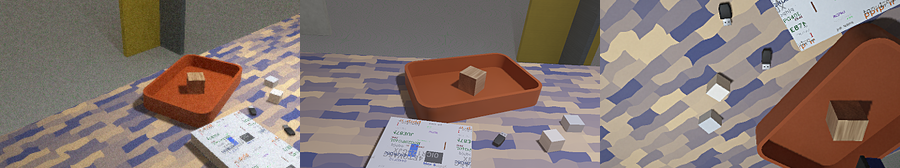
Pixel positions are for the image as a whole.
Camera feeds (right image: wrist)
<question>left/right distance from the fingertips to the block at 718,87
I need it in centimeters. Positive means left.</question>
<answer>1.2</answer>
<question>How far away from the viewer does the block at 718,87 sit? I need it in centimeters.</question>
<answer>46.2</answer>
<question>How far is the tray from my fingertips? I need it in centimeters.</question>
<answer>43.6</answer>
